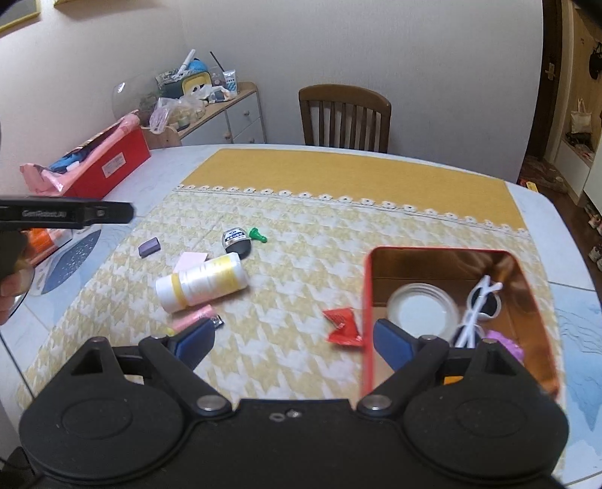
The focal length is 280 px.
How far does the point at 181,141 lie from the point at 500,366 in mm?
892

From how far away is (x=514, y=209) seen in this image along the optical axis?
1.288 feet

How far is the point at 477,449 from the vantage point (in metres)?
0.036

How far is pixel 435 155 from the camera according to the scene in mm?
1110

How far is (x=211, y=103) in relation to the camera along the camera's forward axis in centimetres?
99.0

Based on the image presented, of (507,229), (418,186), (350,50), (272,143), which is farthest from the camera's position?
(272,143)

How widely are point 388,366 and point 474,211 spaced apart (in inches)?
12.46

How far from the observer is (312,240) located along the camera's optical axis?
38.9cm

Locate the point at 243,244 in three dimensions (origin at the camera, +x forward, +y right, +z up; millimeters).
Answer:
(381, -71, 16)

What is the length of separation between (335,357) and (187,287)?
17.8 centimetres

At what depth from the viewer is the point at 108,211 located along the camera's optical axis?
0.189m

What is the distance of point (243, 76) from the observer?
109.9cm

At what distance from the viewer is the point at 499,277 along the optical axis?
0.271 m

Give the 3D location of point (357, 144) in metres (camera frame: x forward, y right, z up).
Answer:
(1.116, 0.268, 0.482)

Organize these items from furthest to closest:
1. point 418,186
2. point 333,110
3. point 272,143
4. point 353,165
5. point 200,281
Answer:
point 272,143
point 333,110
point 353,165
point 418,186
point 200,281

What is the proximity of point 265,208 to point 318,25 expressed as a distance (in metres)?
0.947

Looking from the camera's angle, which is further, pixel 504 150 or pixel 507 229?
pixel 504 150

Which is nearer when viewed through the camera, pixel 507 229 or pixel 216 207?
pixel 507 229

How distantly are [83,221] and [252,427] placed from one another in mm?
180

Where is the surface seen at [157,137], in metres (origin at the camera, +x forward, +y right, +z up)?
(0.732, -0.424, 0.368)

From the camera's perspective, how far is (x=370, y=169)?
509 mm

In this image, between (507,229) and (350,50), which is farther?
(350,50)

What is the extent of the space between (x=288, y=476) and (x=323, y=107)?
4.199ft
